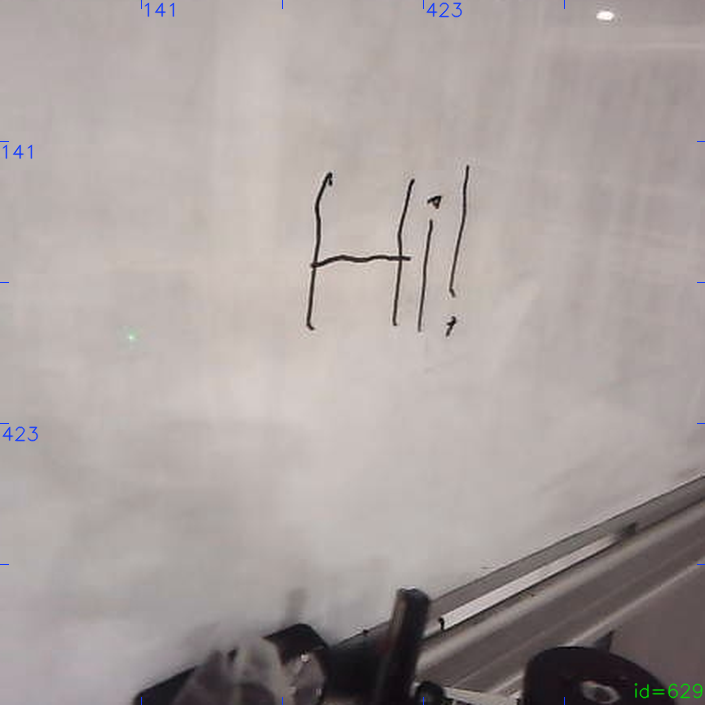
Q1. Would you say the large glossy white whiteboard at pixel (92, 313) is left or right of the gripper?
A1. Confirmed: left.

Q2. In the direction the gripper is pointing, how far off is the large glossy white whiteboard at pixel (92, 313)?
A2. About 24.5 cm along the axis.

